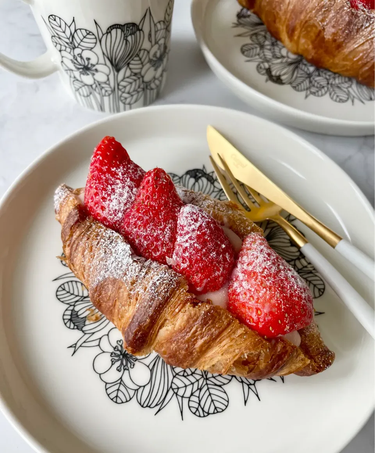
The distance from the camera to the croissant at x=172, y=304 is 253 millimeters.
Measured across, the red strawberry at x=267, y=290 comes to 42 millimeters.
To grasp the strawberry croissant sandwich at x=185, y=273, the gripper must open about 78 millimeters.
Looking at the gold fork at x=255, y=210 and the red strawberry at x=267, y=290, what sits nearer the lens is the red strawberry.
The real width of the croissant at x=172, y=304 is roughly 74 millimeters.
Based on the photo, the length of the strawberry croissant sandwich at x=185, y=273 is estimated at 136 millimeters.
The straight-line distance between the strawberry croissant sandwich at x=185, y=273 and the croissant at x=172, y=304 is 16 millimeters.
